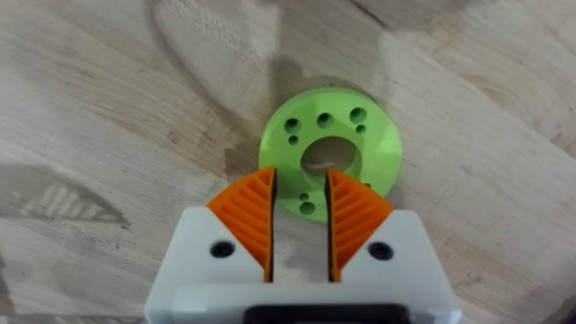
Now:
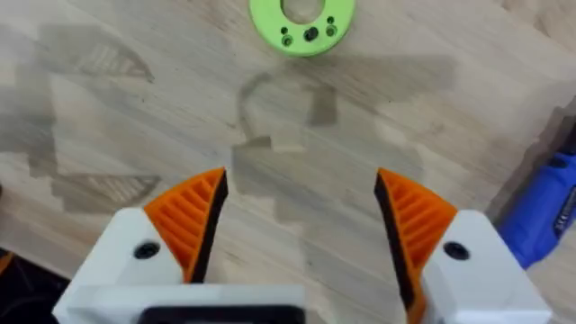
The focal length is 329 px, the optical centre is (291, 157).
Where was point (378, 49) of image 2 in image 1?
[418, 204]
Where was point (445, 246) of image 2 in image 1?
on the gripper
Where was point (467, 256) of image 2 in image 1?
on the gripper
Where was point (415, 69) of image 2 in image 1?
[459, 224]
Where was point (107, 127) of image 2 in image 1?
[73, 271]
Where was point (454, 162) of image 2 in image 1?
[485, 309]
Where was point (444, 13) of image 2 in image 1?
[507, 169]
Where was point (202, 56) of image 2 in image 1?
[192, 203]
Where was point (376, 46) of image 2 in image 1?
[417, 200]
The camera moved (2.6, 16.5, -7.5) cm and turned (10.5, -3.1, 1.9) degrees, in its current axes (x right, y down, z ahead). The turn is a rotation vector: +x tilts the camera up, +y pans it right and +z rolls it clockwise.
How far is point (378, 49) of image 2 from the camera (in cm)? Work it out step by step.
Match in image 1: (418, 204)
Lens distortion: small
Corrected for the turn = (418, 204) rotated by (-10.5, 3.1, -1.9) degrees = (448, 265)
Shift in y = 265 - 49 = 216 px
Pixels from centre = 265 - 157 = 108 px
Depth = (focal length * move down - pixels from centre * move ahead) / shift = (329 * 16.5 - 108 * (-7.5)) / 216 = (5428.5 - (-810)) / 216 = 6238.5 / 216 = 28.9 cm
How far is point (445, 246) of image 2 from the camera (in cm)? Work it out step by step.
Match in image 1: it moves with the camera, so can't triangulate
Depth by eye: about 13.8 cm
